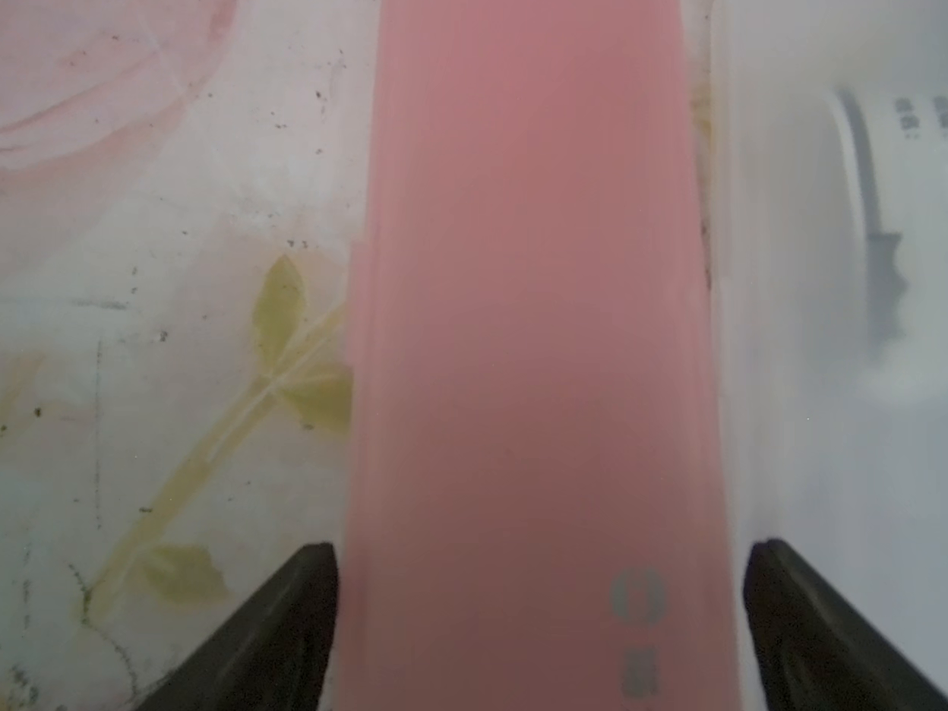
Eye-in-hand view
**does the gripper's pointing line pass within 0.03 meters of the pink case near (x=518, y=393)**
yes

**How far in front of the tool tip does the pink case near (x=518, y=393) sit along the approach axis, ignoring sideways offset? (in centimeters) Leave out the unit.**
3

